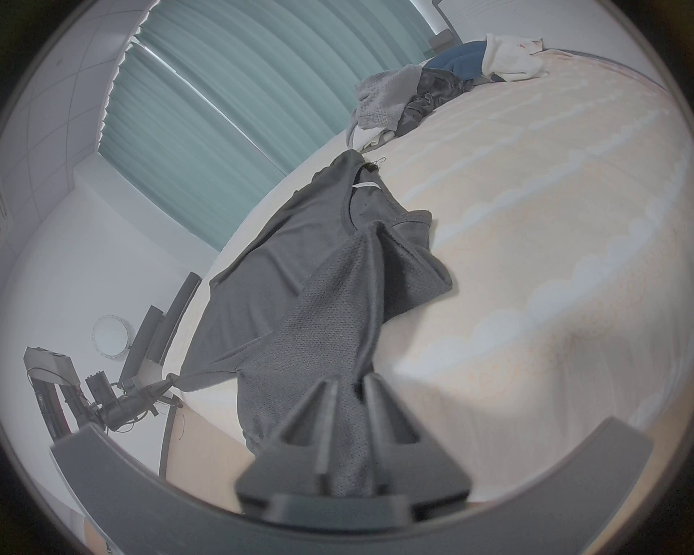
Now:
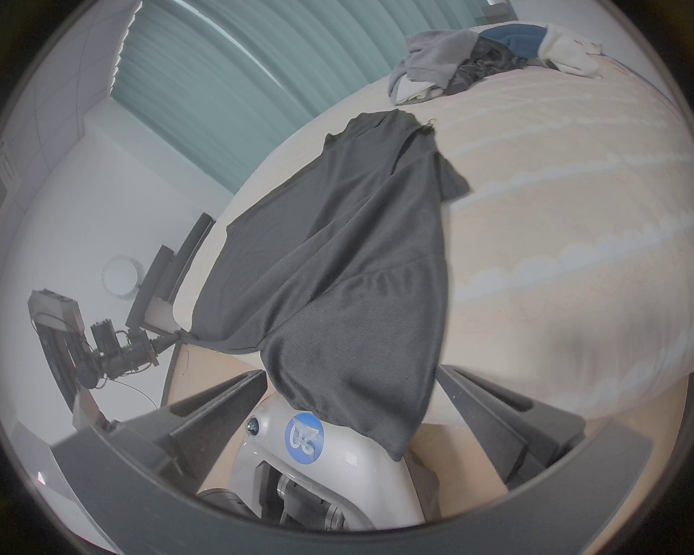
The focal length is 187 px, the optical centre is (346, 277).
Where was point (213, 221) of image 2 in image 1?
[200, 280]
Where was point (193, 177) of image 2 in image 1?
[179, 236]
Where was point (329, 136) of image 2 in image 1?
[296, 192]
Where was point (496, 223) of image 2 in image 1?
[452, 275]
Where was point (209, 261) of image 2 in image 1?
[194, 324]
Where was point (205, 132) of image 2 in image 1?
[188, 192]
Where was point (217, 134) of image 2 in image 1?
[199, 194]
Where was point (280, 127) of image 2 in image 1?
[258, 185]
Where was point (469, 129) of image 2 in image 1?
[419, 168]
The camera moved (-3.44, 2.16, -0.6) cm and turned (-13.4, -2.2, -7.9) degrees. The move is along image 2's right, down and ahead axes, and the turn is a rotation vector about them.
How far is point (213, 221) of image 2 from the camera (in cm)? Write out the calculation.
Same point in image 1: (200, 280)
Lens distortion: too large to triangulate
Estimated depth ~ 204.8 cm
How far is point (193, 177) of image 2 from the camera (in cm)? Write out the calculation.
Same point in image 1: (179, 236)
Lens distortion: too large to triangulate
Estimated depth ~ 176.8 cm
